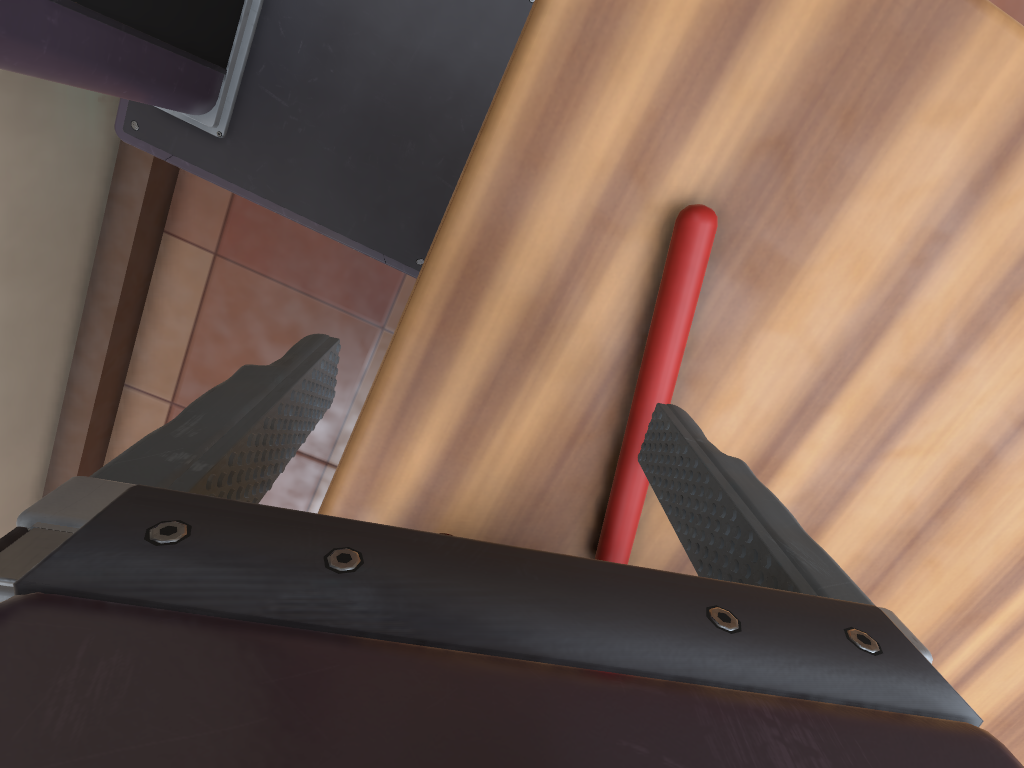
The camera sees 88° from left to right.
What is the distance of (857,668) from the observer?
6.8 cm

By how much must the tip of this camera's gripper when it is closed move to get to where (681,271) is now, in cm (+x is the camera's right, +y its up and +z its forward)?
(7.3, 5.1, 2.4)

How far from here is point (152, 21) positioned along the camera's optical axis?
0.478 m

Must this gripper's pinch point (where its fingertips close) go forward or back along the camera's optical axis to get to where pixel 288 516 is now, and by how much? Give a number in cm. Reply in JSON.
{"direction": "back", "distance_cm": 11.5}

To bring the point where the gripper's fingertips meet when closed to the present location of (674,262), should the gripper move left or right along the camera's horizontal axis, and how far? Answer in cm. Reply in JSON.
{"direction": "right", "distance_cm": 7.0}

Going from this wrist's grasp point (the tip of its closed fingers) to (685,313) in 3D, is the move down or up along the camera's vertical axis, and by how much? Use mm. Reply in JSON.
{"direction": "up", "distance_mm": 35}

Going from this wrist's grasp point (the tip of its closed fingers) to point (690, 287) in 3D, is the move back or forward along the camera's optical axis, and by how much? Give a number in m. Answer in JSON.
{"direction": "forward", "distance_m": 0.025}

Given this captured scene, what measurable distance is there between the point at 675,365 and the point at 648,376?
0.47 inches

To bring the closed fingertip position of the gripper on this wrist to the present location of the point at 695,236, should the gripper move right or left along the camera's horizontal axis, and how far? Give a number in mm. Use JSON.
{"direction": "right", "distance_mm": 76}

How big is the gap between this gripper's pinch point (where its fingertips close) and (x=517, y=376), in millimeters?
54

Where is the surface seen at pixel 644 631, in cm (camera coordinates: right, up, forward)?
(1.6, -3.1, 6.5)

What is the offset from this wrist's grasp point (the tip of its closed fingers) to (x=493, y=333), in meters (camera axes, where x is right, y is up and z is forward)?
(-0.003, 0.029, 0.045)

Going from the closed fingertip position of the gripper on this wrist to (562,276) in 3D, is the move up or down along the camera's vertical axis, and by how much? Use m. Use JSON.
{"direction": "up", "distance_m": 0.052}

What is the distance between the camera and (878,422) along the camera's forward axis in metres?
0.253

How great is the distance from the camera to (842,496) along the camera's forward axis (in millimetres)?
267

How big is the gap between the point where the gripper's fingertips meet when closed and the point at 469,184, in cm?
9.0

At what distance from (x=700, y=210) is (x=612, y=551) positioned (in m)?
0.159

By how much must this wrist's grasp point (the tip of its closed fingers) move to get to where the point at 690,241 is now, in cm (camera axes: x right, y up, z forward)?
(7.5, 6.2, 2.0)

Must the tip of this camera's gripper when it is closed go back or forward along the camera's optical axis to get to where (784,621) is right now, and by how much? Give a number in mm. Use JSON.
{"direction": "back", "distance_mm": 112}
